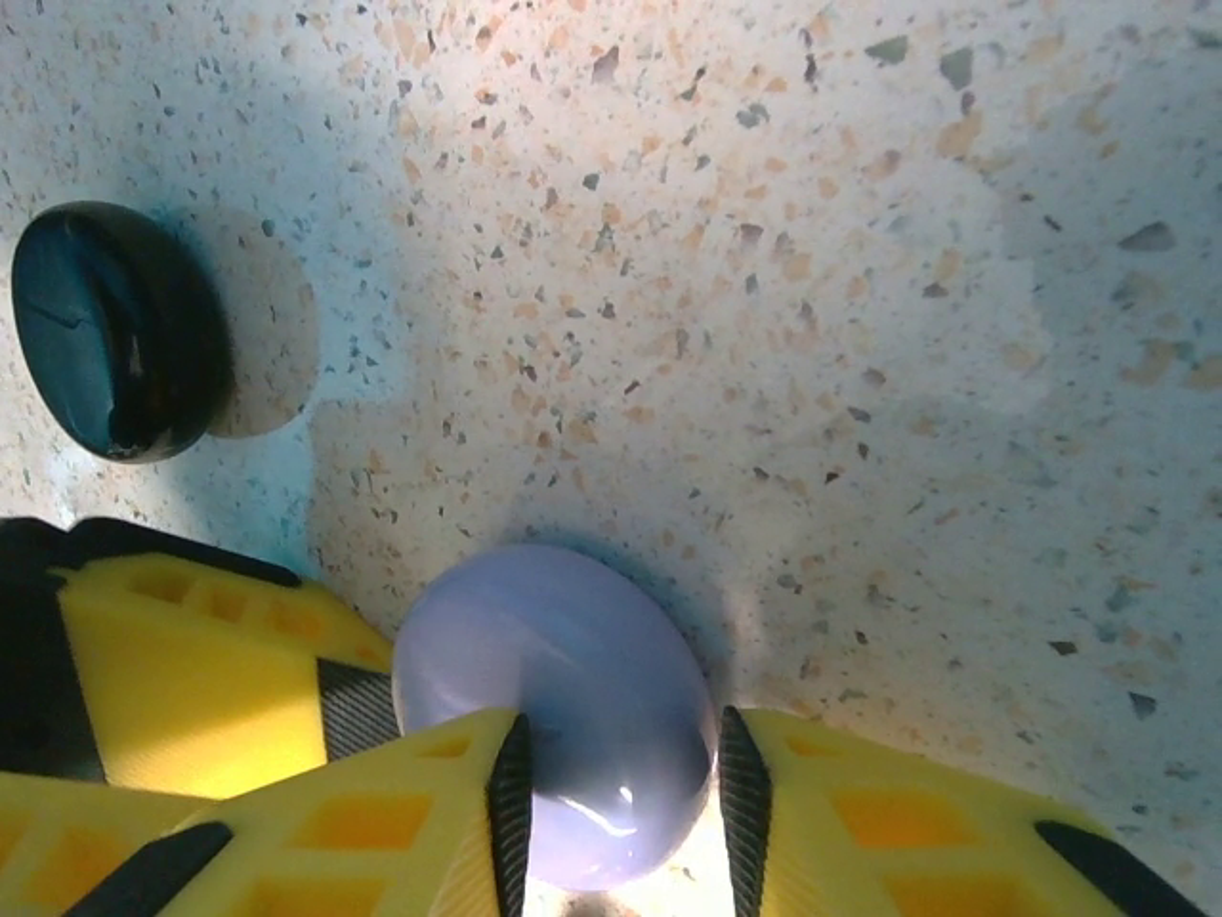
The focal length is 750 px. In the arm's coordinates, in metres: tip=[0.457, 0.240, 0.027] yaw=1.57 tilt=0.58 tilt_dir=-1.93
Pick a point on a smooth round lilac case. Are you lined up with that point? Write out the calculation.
Smooth round lilac case: pixel (531, 629)
Spot straight below the gripper: (624, 743)
Gap right in the image ≈ -0.012 m
Gap up in the image ≈ 0.014 m
Image right, in the arm's axes = (cos(yaw), sin(yaw)) = (cos(1.57), sin(1.57)) = (0.001, 1.000)
Image up, in the arm's axes = (-sin(yaw), cos(yaw)) = (-1.000, 0.001)
Move = gap right × image right + gap up × image up = -0.012 × (0.001, 1.000) + 0.014 × (-1.000, 0.001) = (-0.014, -0.012) m
New position = tip + move = (0.457, 0.240) + (-0.014, -0.012) = (0.443, 0.228) m
Length of the move = √((-0.014)² + (-0.012)²) = 0.018 m
Lined up (within 0.02 m)? 0.018 < 0.02, so yes
